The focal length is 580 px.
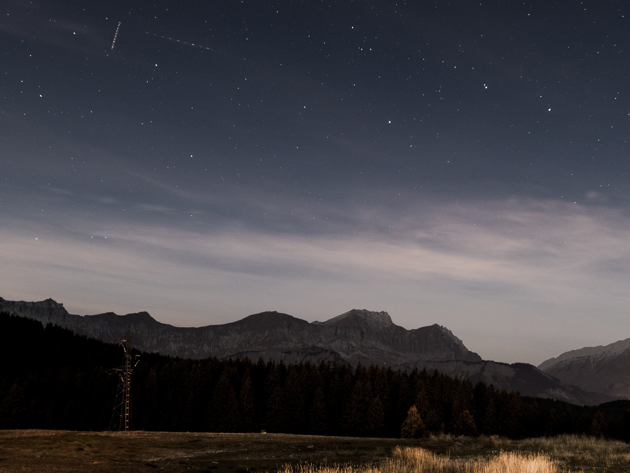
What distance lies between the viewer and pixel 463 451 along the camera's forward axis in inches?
1264

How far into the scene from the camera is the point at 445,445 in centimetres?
3771

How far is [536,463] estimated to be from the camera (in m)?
17.1

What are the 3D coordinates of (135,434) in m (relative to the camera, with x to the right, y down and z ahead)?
(-14.29, 16.05, 47.57)

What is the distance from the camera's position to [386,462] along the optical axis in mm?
25127

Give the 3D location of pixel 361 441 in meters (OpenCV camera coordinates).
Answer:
(3.66, 16.04, 45.53)

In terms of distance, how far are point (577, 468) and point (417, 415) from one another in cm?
5628

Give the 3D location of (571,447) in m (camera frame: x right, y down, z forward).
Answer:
(14.20, 11.75, 32.31)

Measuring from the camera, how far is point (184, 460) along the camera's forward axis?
3150 cm

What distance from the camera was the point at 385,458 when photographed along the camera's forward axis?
2939 centimetres

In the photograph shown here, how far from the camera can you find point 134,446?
3928 centimetres

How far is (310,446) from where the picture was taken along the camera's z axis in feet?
133

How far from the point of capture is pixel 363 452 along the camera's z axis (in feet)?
113

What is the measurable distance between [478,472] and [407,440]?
32982 millimetres
